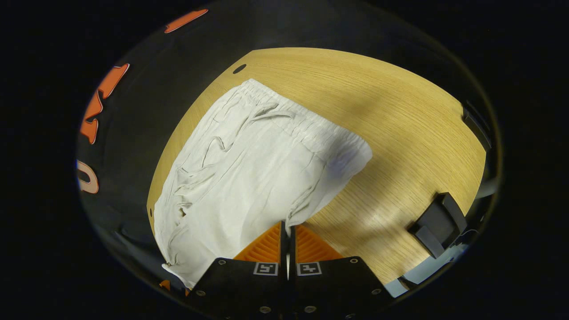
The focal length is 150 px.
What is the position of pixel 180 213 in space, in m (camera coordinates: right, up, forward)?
(-0.231, -0.123, 0.231)

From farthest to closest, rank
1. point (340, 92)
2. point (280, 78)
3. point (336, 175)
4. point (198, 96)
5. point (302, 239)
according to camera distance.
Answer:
point (198, 96) → point (280, 78) → point (340, 92) → point (336, 175) → point (302, 239)

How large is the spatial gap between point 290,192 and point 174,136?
0.550 meters

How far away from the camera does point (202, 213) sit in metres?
0.195

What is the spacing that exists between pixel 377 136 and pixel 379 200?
79mm

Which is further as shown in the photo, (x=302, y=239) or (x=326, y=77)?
(x=326, y=77)

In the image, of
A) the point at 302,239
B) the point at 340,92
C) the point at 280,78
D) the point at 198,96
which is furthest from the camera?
the point at 198,96

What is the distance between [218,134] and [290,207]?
0.659ft

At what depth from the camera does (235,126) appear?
0.746 feet

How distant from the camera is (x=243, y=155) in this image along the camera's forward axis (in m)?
0.191

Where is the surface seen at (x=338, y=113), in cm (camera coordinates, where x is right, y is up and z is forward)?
(6.9, 7.4, 16.4)

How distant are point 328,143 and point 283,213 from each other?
0.097m

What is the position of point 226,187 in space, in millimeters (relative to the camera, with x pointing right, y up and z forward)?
(-84, -39, 188)

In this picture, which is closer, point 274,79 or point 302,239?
point 302,239

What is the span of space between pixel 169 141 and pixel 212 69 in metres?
0.387

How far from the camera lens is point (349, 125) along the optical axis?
0.153 meters

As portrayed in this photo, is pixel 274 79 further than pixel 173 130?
No

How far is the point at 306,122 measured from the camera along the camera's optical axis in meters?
0.167

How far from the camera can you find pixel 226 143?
0.736ft

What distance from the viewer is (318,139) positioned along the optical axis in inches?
6.00

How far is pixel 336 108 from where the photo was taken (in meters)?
0.168

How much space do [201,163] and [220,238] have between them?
0.529ft

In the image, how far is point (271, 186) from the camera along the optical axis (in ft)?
0.517
